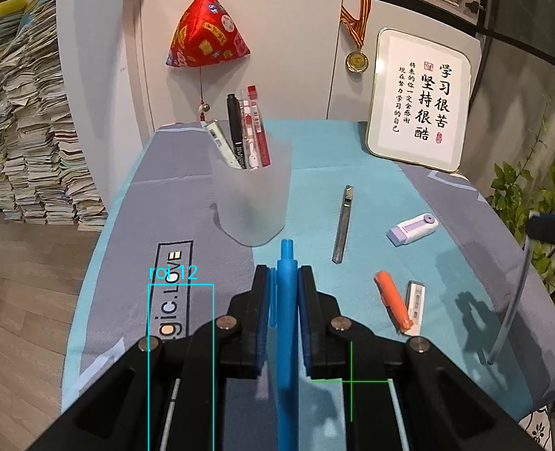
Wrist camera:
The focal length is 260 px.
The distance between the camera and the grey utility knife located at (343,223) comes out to 286 mm.
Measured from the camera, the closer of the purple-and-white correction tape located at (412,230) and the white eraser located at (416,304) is the white eraser.
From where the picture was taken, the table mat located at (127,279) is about 219 mm away.
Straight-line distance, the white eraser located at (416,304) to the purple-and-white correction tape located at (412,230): 96 mm.
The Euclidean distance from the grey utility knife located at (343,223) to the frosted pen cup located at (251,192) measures 125 mm.
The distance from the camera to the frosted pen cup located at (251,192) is 210 mm.
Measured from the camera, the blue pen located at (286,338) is 109 mm away.
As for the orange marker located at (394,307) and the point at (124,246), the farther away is the point at (124,246).
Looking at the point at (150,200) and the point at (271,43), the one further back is the point at (271,43).
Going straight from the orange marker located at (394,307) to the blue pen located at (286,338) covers 138 mm.
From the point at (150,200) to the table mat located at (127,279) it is 118 mm.
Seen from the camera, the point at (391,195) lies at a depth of 333 mm.
